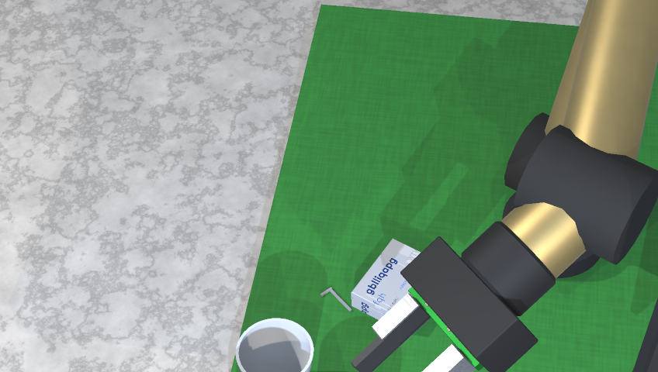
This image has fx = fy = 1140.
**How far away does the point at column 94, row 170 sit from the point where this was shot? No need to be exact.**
231 centimeters from the camera.

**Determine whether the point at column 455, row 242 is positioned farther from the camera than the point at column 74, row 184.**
no

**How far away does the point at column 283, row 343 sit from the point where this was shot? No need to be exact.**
114 centimeters from the camera.

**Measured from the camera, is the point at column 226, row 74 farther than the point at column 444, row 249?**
yes

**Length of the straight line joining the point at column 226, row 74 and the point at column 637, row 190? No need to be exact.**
Just about 165 centimeters.

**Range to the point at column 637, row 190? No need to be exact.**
I'd estimate 92 centimeters.

